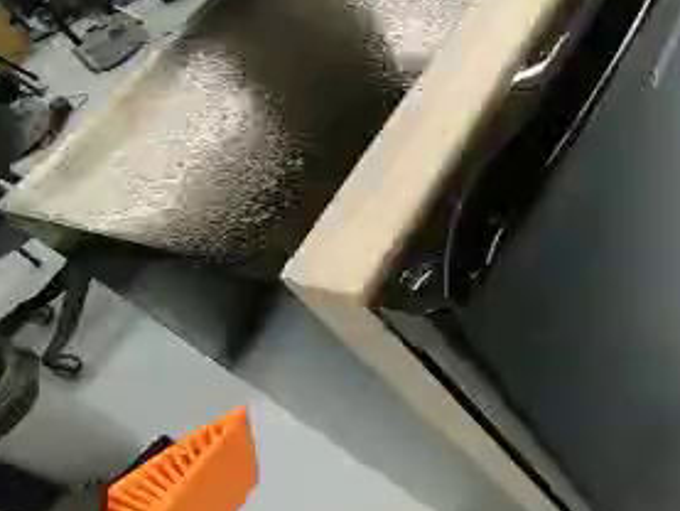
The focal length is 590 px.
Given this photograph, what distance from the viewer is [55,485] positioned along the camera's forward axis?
1.278m

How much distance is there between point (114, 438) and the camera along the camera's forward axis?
1429mm

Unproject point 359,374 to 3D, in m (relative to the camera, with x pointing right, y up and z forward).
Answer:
(0.012, -0.070, 0.347)

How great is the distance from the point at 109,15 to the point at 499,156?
4.402 m

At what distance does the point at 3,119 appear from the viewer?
167.5cm

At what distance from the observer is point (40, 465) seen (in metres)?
1.295

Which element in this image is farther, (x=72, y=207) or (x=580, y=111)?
(x=72, y=207)

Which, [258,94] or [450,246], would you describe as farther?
[258,94]

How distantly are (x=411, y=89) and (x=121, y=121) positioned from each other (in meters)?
0.267

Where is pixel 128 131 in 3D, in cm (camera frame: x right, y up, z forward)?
(-14.4, 8.7, 47.3)

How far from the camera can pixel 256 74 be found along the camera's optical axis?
1.402 ft

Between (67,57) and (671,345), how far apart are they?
458.3cm

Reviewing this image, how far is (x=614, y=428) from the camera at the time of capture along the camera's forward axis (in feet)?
1.141

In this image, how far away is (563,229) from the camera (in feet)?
0.841

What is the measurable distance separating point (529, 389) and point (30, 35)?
5.215 m

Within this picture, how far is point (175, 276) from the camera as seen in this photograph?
1.258 feet

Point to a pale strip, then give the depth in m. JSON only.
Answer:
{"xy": [487, 45], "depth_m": 0.295}

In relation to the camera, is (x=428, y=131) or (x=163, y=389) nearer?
(x=428, y=131)
